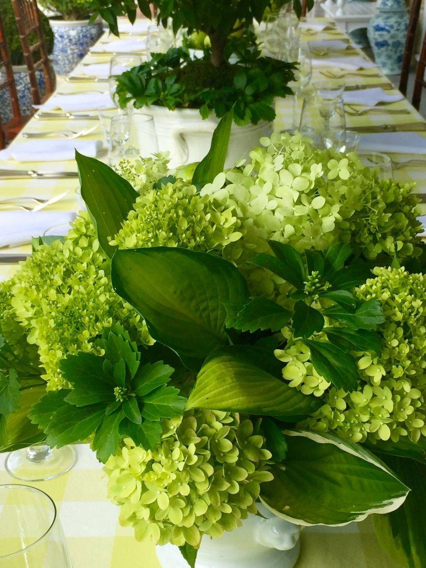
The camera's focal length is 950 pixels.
The wine glass located at x=300, y=78 appears at a camera distance of 2.21 m.
The actual distance between the folded napkin located at x=78, y=102 and the silver fork located at x=61, y=133 is close to 0.26 m.
A string stretched from the wine glass located at x=300, y=78 to the silver knife located at x=65, y=116 would measure 0.58 m.
Between the silver knife located at x=65, y=116 and the point at x=127, y=123, the one lying at greater depth is the silver knife located at x=65, y=116.
Of the white pedestal vase located at x=200, y=134 and the folded napkin located at x=78, y=102, the one nearer the lens is the white pedestal vase.
The picture puts the silver fork located at x=61, y=133 at a depth of 2.18 m.
In this photo, of the point at x=108, y=432 and the point at x=122, y=151, the more distant one is the point at x=122, y=151.
The camera sees the point at x=221, y=395 at a depth of 1.09 m.
